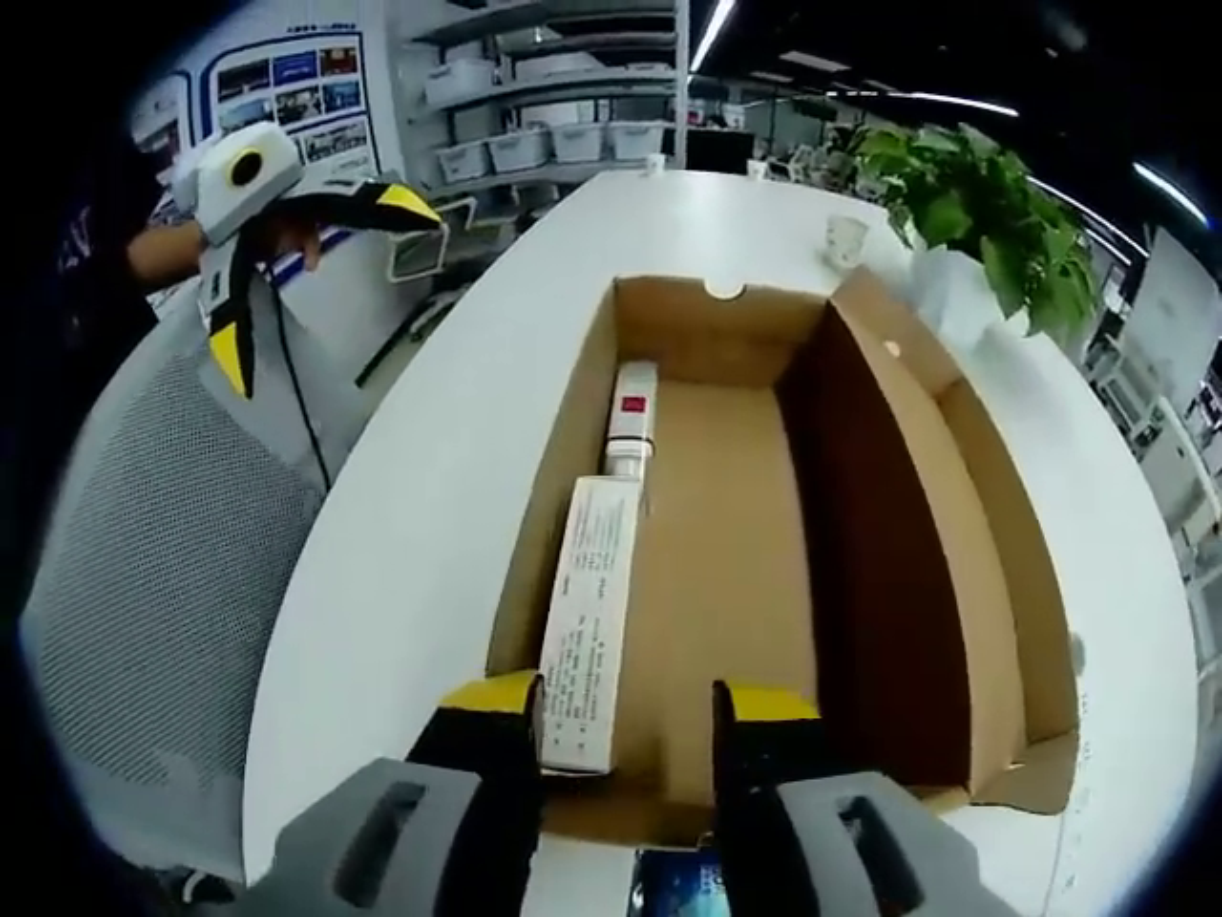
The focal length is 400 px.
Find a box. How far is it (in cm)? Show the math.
Position in the image: (583, 639)
Endpoints: (547, 620), (623, 628)
Apparent span = sqrt((623 - 547)**2 + (628 - 620)**2) = 76 px
True span ~ 2.6 cm
Distance from the camera = focal length * true span / apparent span = 400 * 2.6 / 76 = 13.7 cm
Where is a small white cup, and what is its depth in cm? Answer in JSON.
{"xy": [846, 230], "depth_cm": 46.2}
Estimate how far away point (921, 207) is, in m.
0.281
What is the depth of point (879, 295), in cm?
22.6
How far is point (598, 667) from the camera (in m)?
0.123
